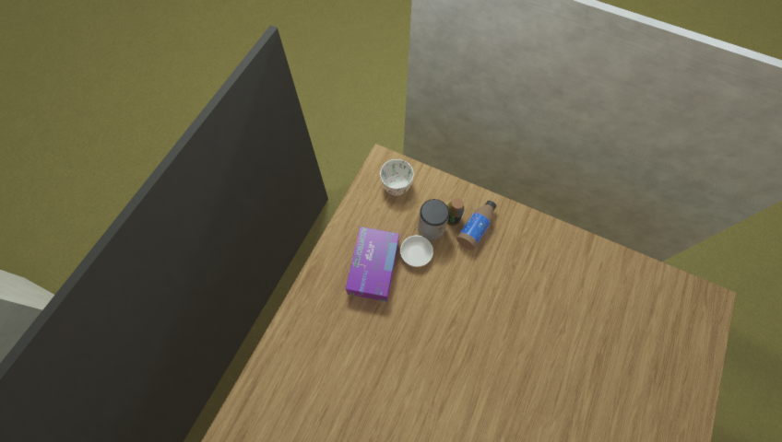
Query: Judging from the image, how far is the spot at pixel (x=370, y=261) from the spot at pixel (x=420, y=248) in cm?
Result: 15 centimetres
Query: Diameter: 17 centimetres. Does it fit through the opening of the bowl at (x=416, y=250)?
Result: no
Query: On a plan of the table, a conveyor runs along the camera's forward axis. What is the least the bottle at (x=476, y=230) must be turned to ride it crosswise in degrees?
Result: 55°
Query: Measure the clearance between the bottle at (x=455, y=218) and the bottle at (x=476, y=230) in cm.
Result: 2 centimetres
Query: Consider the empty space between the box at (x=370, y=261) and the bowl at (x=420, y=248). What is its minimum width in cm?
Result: 1 centimetre
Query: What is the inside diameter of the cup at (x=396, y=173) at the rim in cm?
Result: 9 centimetres
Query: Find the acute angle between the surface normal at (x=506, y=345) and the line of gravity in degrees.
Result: 0°
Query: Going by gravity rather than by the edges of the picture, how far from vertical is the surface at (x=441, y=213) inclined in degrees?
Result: 90°
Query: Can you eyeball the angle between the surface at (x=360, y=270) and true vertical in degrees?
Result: 90°
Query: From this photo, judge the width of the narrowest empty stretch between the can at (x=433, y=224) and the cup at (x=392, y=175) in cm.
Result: 8 centimetres
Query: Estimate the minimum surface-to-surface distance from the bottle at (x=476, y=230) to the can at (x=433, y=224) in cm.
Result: 4 centimetres
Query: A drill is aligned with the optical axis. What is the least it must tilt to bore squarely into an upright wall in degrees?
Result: 67°
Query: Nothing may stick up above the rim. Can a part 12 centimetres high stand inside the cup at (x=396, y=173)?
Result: no
